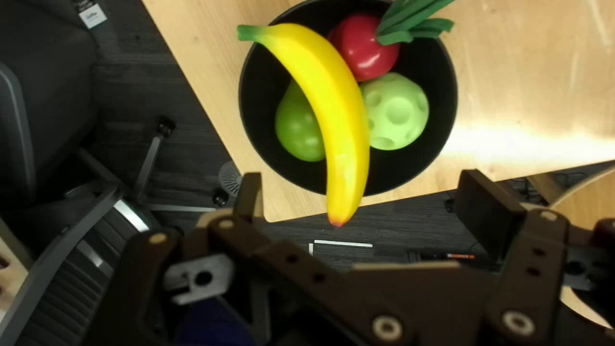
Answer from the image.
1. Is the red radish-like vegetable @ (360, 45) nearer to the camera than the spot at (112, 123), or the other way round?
the red radish-like vegetable @ (360, 45)
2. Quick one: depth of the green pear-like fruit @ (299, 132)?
~11 in
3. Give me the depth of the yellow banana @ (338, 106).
~9 in
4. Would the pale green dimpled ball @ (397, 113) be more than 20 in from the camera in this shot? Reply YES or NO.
NO
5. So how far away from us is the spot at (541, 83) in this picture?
~12 in
